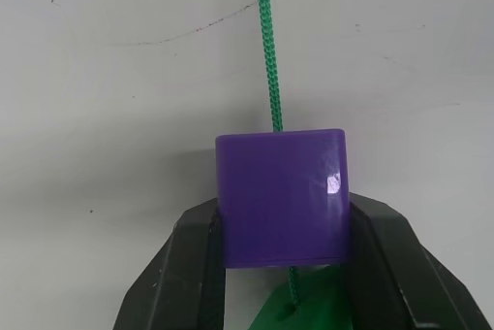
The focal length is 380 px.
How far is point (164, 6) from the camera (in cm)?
10.7
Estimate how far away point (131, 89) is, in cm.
10.9
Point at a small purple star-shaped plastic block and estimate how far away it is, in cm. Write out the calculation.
Position in the image: (282, 181)
Edge pixels: (279, 132), (287, 264)
Size in the image = √((287 - 279)² + (264 - 132)²) = 132 px
Real size ≈ 2.9 cm
Depth = focal length · real size / size in the image = 380 · 2.9 / 132 = 8.3 cm
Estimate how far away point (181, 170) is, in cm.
11.0
